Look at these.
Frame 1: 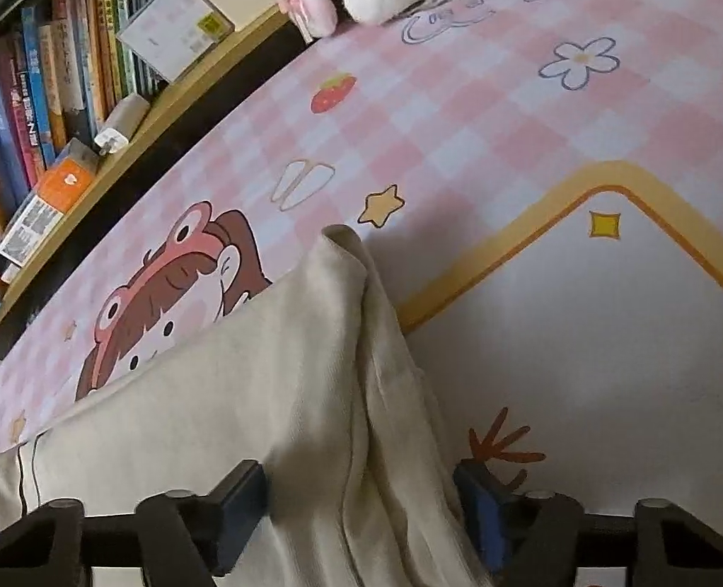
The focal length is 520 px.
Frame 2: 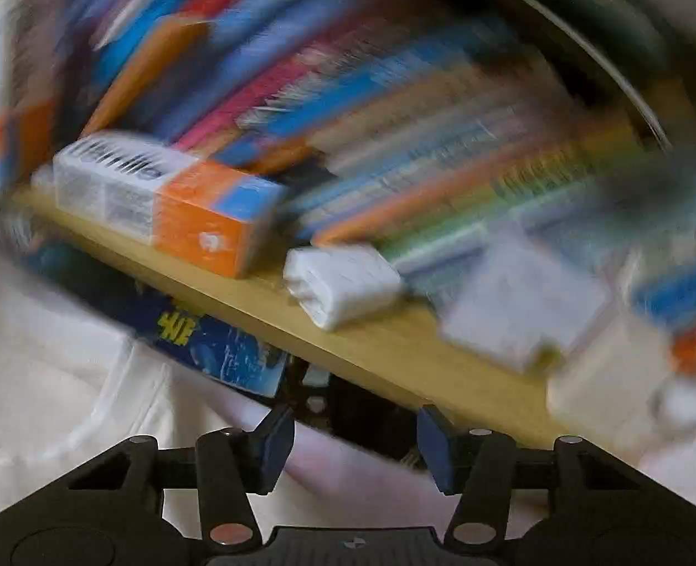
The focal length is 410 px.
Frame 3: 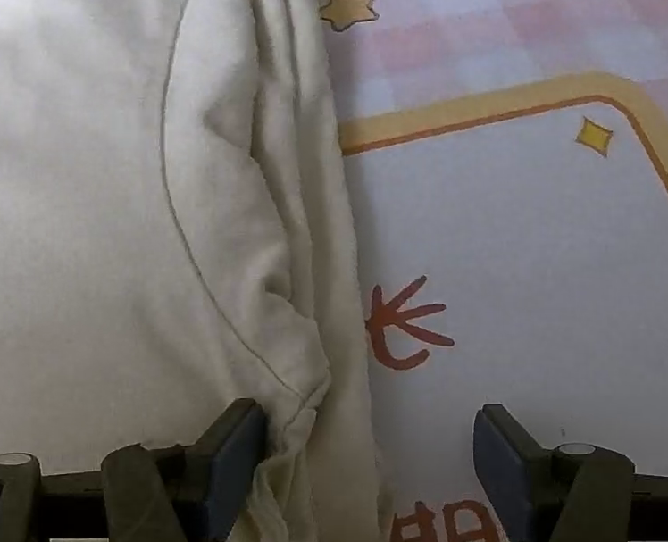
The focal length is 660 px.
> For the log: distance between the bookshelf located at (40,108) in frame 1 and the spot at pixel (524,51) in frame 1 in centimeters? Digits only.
46.0
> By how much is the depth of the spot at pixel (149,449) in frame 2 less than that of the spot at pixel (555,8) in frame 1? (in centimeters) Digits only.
17.6
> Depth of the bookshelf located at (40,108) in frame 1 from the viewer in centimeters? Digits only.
44.5
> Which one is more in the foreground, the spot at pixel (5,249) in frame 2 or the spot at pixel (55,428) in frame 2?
spot at pixel (55,428) in frame 2
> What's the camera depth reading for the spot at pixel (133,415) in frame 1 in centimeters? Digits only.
19.0
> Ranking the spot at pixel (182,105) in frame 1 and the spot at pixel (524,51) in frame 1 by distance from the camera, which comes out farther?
spot at pixel (182,105) in frame 1
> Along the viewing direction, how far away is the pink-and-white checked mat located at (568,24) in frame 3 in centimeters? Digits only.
22.5
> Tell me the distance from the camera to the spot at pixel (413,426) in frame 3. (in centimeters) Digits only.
16.4
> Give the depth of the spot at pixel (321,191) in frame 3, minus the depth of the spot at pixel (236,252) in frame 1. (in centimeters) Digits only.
-10.6
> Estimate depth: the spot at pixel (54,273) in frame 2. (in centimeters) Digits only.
18.5
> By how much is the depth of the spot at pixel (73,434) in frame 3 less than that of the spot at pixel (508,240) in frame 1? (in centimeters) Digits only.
3.2
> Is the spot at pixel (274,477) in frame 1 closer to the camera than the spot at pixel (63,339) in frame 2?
yes
